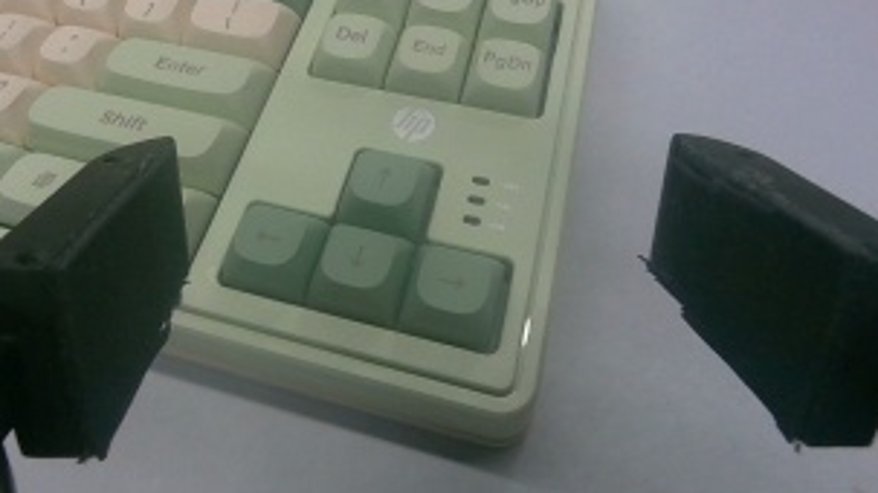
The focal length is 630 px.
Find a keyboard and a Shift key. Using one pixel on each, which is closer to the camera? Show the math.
Keyboard: at (42, 1), depth ≈ 16.9 cm
Shift key: at (85, 123), depth ≈ 14.4 cm
Depths: 14.4 < 16.9
Answer: Shift key
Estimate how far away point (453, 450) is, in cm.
13.1
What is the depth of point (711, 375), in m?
0.139
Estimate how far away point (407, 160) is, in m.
0.136
